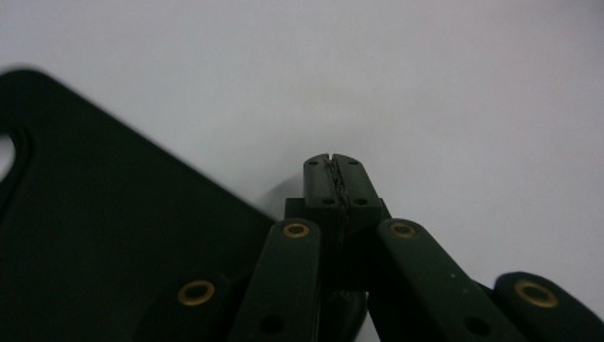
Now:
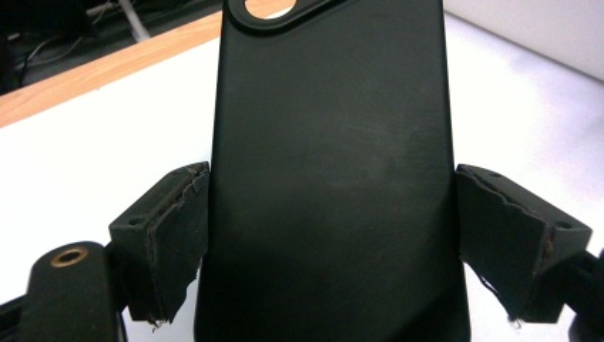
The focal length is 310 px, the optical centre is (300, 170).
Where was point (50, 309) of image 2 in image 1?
on the gripper
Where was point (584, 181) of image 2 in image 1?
[541, 49]
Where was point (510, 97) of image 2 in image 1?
out of view
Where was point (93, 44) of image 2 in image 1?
out of view
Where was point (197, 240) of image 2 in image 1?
on the gripper
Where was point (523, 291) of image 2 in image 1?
on the gripper
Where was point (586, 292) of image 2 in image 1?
on the gripper
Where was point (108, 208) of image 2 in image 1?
out of view
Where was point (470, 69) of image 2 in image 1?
out of view
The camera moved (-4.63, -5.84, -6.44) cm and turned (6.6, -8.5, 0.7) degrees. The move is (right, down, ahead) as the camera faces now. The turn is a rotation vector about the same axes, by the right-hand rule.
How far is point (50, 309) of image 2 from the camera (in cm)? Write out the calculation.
Match in image 1: it moves with the camera, so can't triangulate
Depth by eye ≈ 4.7 cm
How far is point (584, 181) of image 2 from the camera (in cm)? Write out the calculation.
Match in image 1: (541, 49)
Lens distortion: small
With the camera's turn undone = (541, 49) rotated by (-6.6, 8.5, -0.7) degrees = (611, 72)
Disparity in y = 72 − 181 = -109 px
Pixels from centre = 72 − 170 = -98 px
Depth = (focal length × move down − pixels from centre × move ahead) ÷ disparity = (310 × (-5.84) − (-98) × (-6.44)) ÷ (-109) = (-1810.4 − 631.12) ÷ (-109) = -2441.52 ÷ (-109) = 22.4 cm
